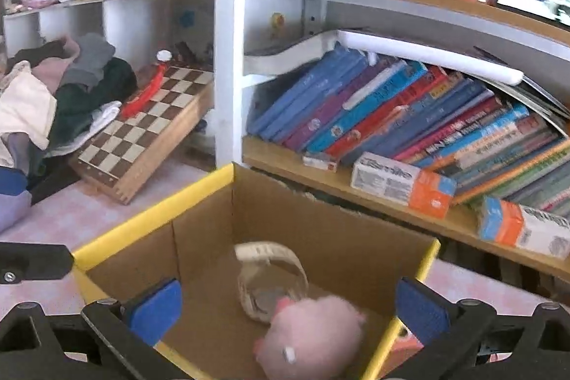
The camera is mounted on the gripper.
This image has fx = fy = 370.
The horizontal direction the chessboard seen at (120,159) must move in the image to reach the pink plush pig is right.
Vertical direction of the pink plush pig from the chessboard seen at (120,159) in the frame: down
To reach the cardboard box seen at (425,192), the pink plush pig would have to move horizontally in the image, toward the right.
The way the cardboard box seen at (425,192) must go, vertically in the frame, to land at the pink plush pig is down.
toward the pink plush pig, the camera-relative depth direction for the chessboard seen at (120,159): closer
